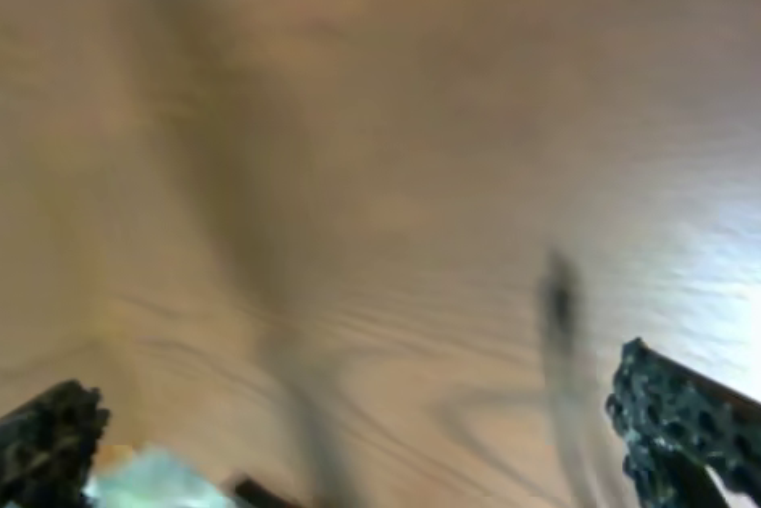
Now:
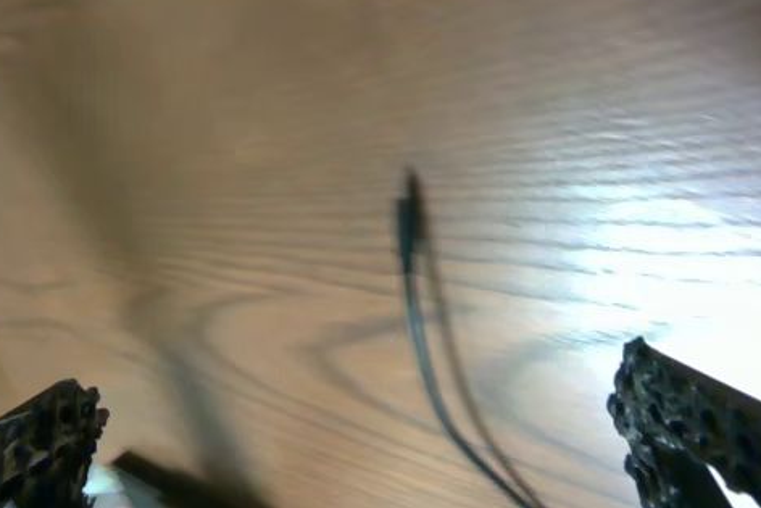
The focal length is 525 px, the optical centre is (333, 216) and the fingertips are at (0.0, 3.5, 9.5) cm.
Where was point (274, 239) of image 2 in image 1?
[414, 300]
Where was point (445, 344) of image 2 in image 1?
[589, 423]
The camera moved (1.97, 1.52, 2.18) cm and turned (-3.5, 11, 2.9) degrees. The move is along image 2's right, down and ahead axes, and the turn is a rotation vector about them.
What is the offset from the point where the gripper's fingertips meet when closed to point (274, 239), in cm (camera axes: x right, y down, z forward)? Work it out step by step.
In image 1: (414, 300)
Lens distortion: small
Without the rotation = (414, 300) rotated by (3.5, -11, -2.9) degrees = (316, 265)
Parallax in x = 316 - 274 = 42 px
Pixels from centre = 316 - 333 = -17 px
Depth = (focal length * move right - pixels from centre * move ahead) / parallax = (525 * 1.97 - (-17) * 2.18) / 42 = (1034.25 - (-37.06)) / 42 = 1071.31 / 42 = 25.5 cm
Right of the camera = (x - centre x) * depth / focal length = (274 - 333) * 25.5 / 525 = -2.9 cm
Down from the camera = (y - centre y) * depth / focal length = (239 - 216) * 25.5 / 525 = 1.1 cm
From the fingertips = (right, down, depth) - fingertips = (-2.9, 1.1, 25.5) - (0.0, 3.5, 9.5) = (-2.9, -2.4, 16.0) cm
Between the fingers? no
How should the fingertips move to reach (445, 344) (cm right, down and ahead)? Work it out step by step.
In image 1: (589, 423)
Lens distortion: small
Without the rotation = (589, 423) rotated by (3.5, -11, -2.9) degrees = (478, 364)
Parallax in x = 478 - 445 = 33 px
Pixels from centre = 478 - 333 = 145 px
Depth = (focal length * move right - pixels from centre * move ahead) / parallax = (525 * 1.97 - 145 * 2.18) / 33 = (1034.25 - 316.1) / 33 = 718.15 / 33 = 21.8 cm
Right of the camera = (x - centre x) * depth / focal length = (445 - 333) * 21.8 / 525 = 4.7 cm
Down from the camera = (y - centre y) * depth / focal length = (344 - 216) * 21.8 / 525 = 5.3 cm
From the fingertips = (right, down, depth) - fingertips = (4.7, 5.3, 21.8) - (0.0, 3.5, 9.5) = (4.7, 1.8, 12.3) cm
Between the fingers? no
